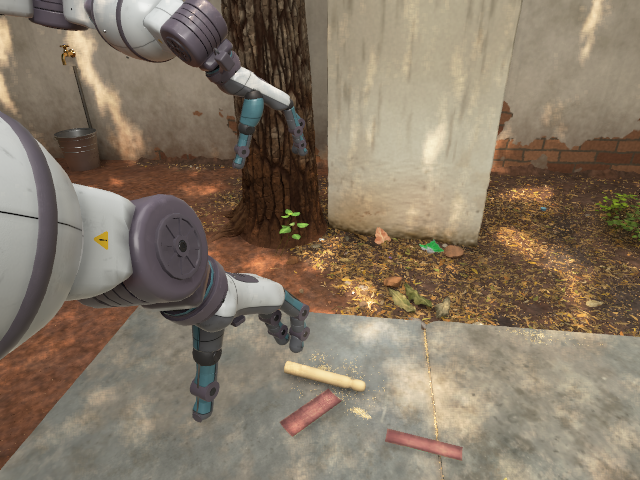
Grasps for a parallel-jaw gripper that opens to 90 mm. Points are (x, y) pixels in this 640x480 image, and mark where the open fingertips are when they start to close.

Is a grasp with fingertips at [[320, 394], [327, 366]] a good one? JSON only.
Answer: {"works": true}

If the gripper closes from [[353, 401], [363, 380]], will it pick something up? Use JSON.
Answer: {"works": false, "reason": "off_balance"}

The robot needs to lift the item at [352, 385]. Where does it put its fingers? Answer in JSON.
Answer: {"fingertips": [[317, 364], [326, 396]]}

